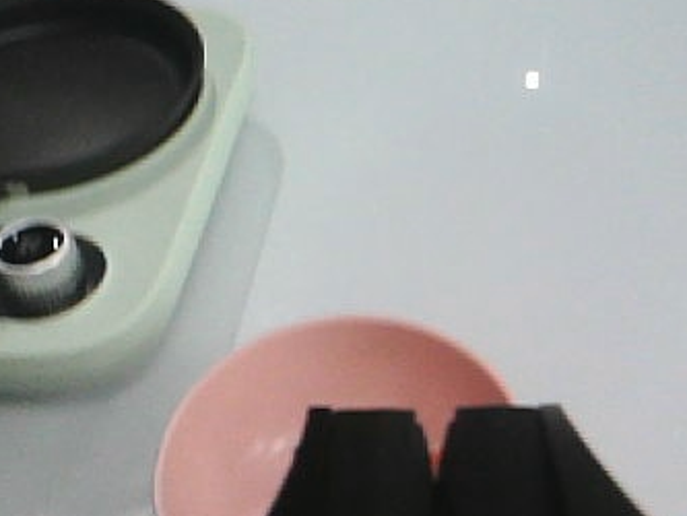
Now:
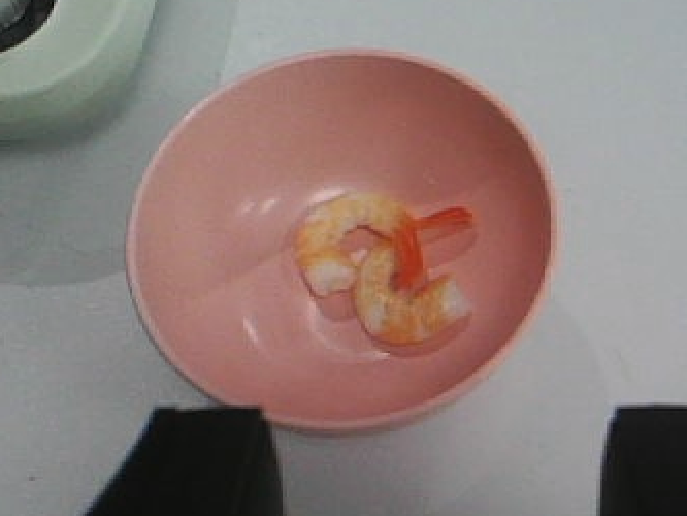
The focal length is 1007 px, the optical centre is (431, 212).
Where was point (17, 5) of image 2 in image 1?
[73, 279]
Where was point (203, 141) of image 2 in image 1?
[220, 390]
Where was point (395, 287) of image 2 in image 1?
out of view
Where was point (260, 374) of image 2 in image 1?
out of view
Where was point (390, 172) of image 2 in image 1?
hidden
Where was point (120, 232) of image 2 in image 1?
[138, 474]
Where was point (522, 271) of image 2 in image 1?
hidden
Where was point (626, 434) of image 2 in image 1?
on the gripper
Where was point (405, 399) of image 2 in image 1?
out of view
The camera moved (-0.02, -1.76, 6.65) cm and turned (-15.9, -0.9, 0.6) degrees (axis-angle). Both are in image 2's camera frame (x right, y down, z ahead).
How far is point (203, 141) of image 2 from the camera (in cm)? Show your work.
Match in image 1: (220, 390)
Lens distortion: small
Corrected for the turn = (220, 390) rotated by (15.9, 0.9, -0.6) degrees = (239, 110)
Disparity in x = 239 - 203 = 36 px
Pixels from centre = 239 - 431 = -192 px
Depth = (focal length · move right - pixels from centre · move ahead) / disparity = (1007 · (-0.02) - (-192) · 6.65) / 36 = (-20.14 - (-1276.8)) / 36 = 1256.66 / 36 = 34.9 cm
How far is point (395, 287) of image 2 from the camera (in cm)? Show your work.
Match in image 1: out of view, so can't triangulate
Depth ≈ 35.7 cm
